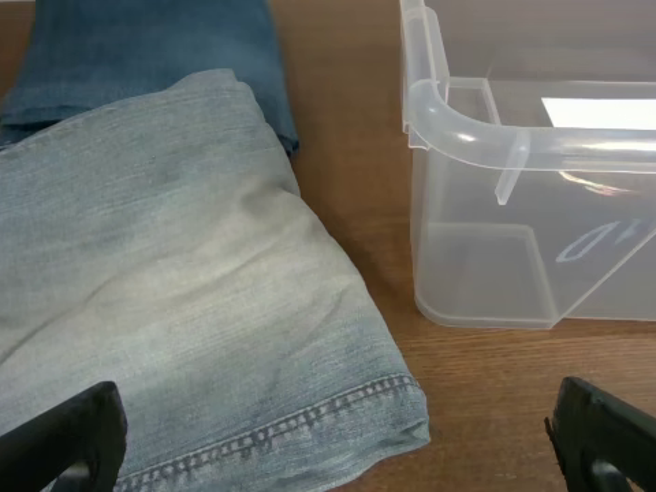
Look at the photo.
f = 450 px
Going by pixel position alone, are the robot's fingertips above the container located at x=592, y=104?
no

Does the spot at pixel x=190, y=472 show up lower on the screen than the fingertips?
yes

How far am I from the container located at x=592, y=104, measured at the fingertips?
37.6 centimetres

